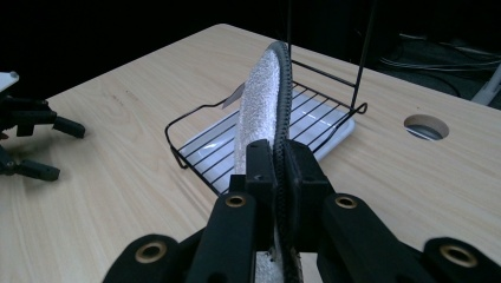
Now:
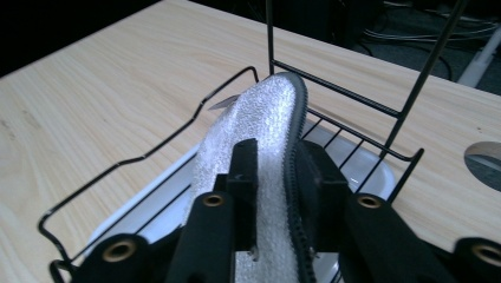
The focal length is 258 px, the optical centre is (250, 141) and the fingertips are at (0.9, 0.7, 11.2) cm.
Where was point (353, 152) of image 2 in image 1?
[331, 111]
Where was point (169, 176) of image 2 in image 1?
[218, 124]
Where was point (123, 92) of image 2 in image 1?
[190, 82]
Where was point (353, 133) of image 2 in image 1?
[334, 100]
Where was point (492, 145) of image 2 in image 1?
[424, 117]
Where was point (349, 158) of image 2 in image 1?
[327, 114]
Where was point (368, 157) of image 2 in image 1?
[340, 114]
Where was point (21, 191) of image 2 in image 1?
[133, 131]
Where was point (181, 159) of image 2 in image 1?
[225, 116]
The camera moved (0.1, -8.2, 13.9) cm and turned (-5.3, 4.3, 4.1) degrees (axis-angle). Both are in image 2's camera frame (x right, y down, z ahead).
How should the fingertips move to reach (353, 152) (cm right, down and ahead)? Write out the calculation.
Same point in image 1: (331, 111)
Lens distortion: small
With the camera's turn undone = (331, 111) rotated by (5.3, -4.3, -4.1) degrees = (308, 82)
Parallax in y = 82 - 152 = -70 px
Pixels from centre = 82 - 141 = -59 px
Depth = (focal length * move down - pixels from centre * move ahead) / parallax = (258 * (-8.2) - (-59) * 13.9) / (-70) = (-2115.6 - (-820.1)) / (-70) = -1295.5 / (-70) = 18.5 cm
Right of the camera = (x - centre x) * depth / focal length = (353 - 250) * 18.5 / 258 = 7.4 cm
Down from the camera = (y - centre y) * depth / focal length = (152 - 141) * 18.5 / 258 = 0.8 cm
From the fingertips = (right, down, depth) - fingertips = (7.4, 0.8, 18.5) - (0.9, 0.7, 11.2) = (6.5, 0.1, 7.3) cm
Between the fingers? no
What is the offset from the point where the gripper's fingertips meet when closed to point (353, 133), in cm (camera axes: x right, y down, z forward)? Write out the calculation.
Same point in image 1: (334, 100)
Lens distortion: small
With the camera's turn undone = (334, 100) rotated by (5.3, -4.3, -4.1) degrees = (311, 71)
Parallax in y = 71 - 133 = -62 px
Pixels from centre = 71 - 141 = -70 px
Depth = (focal length * move down - pixels from centre * move ahead) / parallax = (258 * (-8.2) - (-70) * 13.9) / (-62) = (-2115.6 - (-973)) / (-62) = -1142.6 / (-62) = 18.4 cm
Right of the camera = (x - centre x) * depth / focal length = (353 - 250) * 18.4 / 258 = 7.3 cm
Down from the camera = (y - centre y) * depth / focal length = (133 - 141) * 18.4 / 258 = -0.6 cm
From the fingertips = (right, down, depth) - fingertips = (7.3, -0.6, 18.4) - (0.9, 0.7, 11.2) = (6.4, -1.3, 7.2) cm
Between the fingers? no
